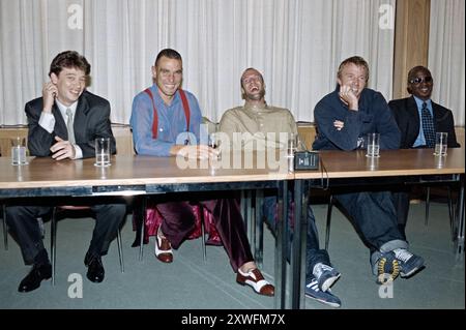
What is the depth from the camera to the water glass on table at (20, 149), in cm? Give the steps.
Edges: (18, 136), (19, 165)
Actual span across the view ~ 13.5 cm
Apparent span = sqrt((19 - 18)**2 + (165 - 136)**2) = 29 px
Focal length ~ 470 px
Distance from the camera = focal length * actual span / apparent span = 470 * 13.5 / 29 = 218.8 cm
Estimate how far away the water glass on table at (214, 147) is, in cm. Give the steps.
Edges: (215, 133), (217, 159)
Actual span across the view ~ 13.7 cm
Apparent span = sqrt((217 - 215)**2 + (159 - 133)**2) = 26 px
Distance from the camera = focal length * actual span / apparent span = 470 * 13.7 / 26 = 247.7 cm
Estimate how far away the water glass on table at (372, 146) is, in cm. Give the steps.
Edges: (373, 133), (372, 157)
Actual span across the view ~ 12.8 cm
Apparent span = sqrt((373 - 372)**2 + (157 - 133)**2) = 24 px
Distance from the camera = focal length * actual span / apparent span = 470 * 12.8 / 24 = 250.7 cm
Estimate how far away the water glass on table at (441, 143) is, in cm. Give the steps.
Edges: (442, 132), (440, 156)
Actual span across the view ~ 13.3 cm
Apparent span = sqrt((442 - 440)**2 + (156 - 132)**2) = 24 px
Distance from the camera = focal length * actual span / apparent span = 470 * 13.3 / 24 = 260.5 cm
